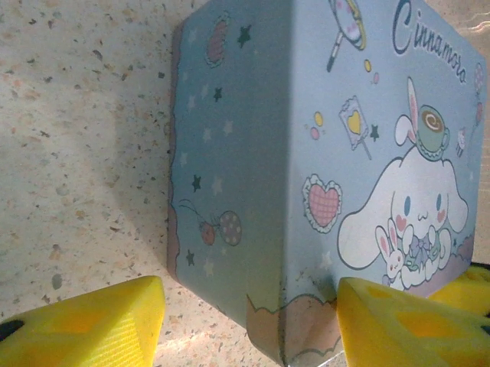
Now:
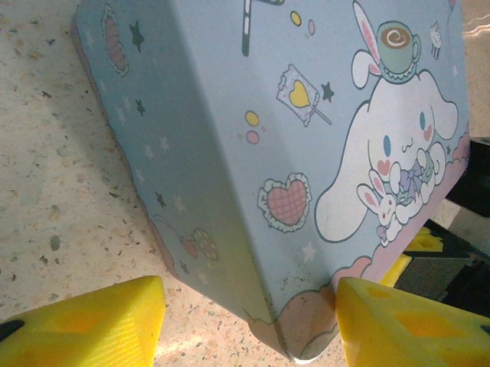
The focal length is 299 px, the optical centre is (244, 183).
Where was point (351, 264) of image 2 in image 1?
hidden
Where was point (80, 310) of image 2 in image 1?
on the gripper
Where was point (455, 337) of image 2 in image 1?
on the gripper
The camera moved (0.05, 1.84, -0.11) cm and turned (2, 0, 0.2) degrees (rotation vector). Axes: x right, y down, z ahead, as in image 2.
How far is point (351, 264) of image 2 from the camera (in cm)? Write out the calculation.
Match in image 1: hidden, so can't triangulate
Depth by eye ~ 9.7 cm
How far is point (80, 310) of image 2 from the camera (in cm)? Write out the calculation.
Match in image 1: it moves with the camera, so can't triangulate
Depth by eye ~ 7.0 cm
